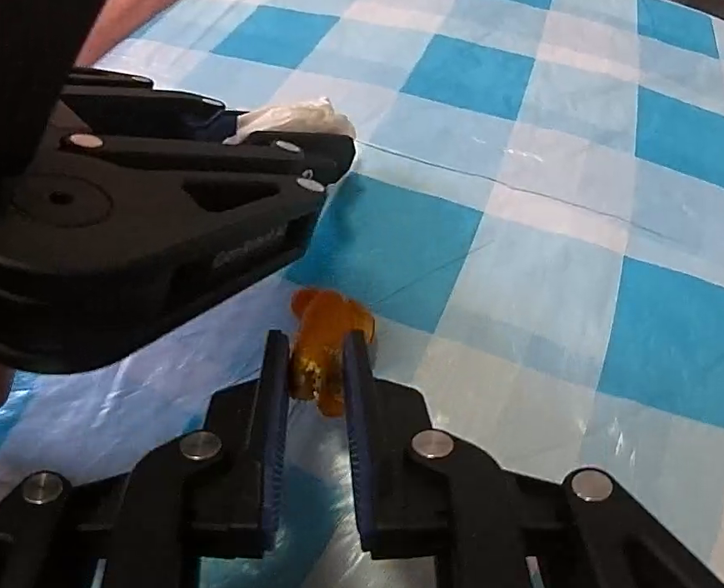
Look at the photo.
**Say the depth of the tissue at pixel (292, 118). Measure in cm. Tell me briefly.**
Estimated at 16.1cm.

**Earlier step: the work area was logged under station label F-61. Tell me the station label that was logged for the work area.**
The work area was logged under station label F-61.

**camera to point (397, 530) distance pls
Measure in cm. Tell me briefly.**
It's about 7.1cm away.

**The tissue at pixel (292, 118) and point (119, 377): distance? Measure in cm. Tell me briefly.**
Straight line: 10.5cm.

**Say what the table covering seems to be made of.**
It seems to be made of thin, shiny plastic.

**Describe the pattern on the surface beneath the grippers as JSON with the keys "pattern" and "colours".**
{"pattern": "checked", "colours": ["blue", "white"]}

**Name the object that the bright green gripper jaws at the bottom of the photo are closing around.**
The jaws are black and dark blue, not green; it's a small orange object.

